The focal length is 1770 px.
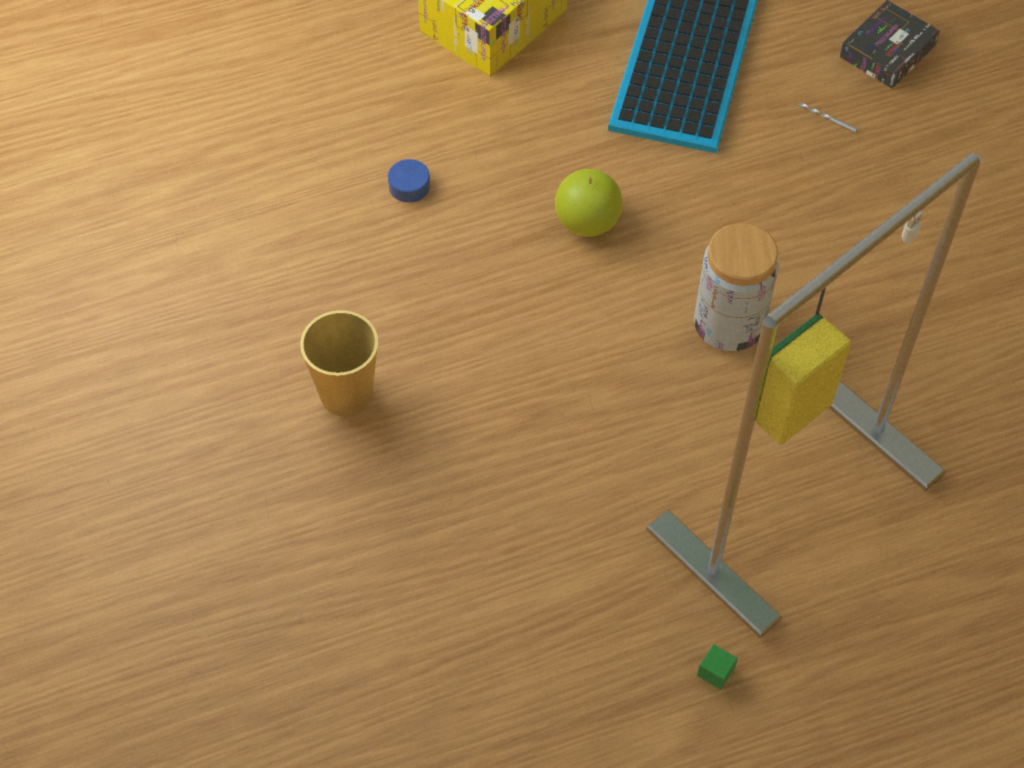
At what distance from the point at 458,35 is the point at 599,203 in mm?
313

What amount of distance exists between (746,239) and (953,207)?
329 millimetres

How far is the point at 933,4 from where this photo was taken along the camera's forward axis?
217.6 cm

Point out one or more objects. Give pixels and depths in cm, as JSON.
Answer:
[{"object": "cup", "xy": [340, 353], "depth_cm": 185.8}, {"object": "box", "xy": [889, 44], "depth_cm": 210.4}]

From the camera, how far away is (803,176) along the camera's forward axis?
2033 mm

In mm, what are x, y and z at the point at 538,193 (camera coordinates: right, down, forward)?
(30, -218, 2018)

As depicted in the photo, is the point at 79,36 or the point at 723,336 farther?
the point at 79,36

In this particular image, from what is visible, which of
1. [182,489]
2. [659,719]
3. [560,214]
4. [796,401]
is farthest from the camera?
[560,214]

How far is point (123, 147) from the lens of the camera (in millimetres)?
2051

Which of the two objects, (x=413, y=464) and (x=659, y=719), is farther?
(x=413, y=464)

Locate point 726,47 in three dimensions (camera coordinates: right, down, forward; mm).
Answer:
(257, -403, 2114)

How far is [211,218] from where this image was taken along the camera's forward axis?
199.7cm

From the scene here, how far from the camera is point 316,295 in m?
1.941

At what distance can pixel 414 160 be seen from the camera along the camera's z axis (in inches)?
79.30

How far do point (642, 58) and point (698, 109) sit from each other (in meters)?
0.100

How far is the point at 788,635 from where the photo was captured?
1.730 m

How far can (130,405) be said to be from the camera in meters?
1.866

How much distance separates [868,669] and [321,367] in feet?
2.087
